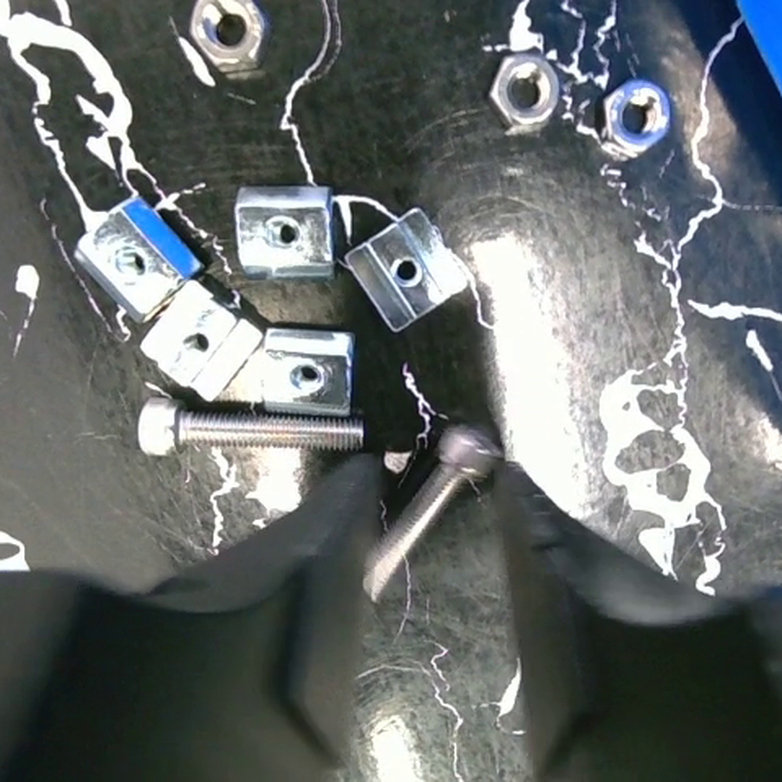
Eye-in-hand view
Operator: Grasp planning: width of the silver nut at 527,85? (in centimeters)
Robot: About 1.4 cm.
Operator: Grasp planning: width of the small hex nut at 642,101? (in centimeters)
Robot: About 1.4 cm.
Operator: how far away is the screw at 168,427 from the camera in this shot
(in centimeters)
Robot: About 14.3 cm.
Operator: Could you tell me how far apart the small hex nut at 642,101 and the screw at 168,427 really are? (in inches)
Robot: About 4.9 in.
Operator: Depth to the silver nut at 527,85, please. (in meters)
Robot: About 0.133 m.
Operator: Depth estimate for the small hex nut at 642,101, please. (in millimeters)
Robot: About 133 mm.
